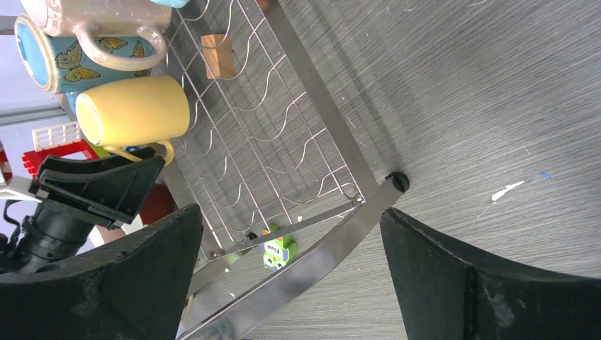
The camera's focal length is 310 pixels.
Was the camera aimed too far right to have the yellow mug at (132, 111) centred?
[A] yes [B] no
[A] yes
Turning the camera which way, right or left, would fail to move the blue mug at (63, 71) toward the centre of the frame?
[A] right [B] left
[A] right
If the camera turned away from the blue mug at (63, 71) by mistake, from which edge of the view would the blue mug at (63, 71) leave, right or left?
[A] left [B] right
[A] left
